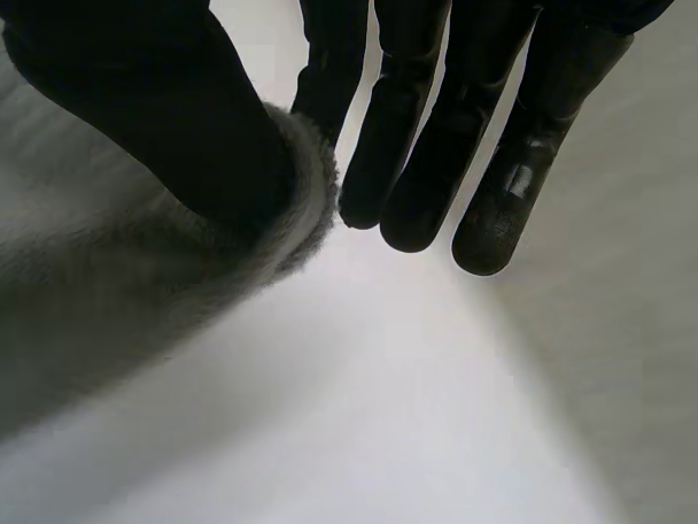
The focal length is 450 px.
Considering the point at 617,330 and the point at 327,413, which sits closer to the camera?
the point at 327,413

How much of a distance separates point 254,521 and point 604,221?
1.724ft

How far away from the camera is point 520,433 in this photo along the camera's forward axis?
0.509 m

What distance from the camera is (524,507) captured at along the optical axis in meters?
0.478

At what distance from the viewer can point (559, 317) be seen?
2.062 feet

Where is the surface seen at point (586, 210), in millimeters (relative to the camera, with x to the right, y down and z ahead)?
(309, -67, 590)

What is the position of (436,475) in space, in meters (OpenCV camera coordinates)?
(0.086, 0.209, 0.444)

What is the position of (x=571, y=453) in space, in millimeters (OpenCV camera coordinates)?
(265, 228, 538)

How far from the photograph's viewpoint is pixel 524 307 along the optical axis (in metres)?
0.586

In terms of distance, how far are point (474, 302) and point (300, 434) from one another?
0.870ft

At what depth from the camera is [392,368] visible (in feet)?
1.512

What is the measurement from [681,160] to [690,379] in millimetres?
260

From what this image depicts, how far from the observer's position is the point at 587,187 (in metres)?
0.585

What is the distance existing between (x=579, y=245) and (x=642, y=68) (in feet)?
0.724

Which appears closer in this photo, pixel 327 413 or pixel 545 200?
pixel 327 413

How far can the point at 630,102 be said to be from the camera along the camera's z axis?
540 mm

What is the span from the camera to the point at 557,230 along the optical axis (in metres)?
0.617

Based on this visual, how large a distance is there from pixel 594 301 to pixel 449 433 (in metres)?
0.287

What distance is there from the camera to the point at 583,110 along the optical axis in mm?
574

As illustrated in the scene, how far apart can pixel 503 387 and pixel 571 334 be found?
0.556ft

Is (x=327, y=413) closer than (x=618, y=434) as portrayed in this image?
Yes
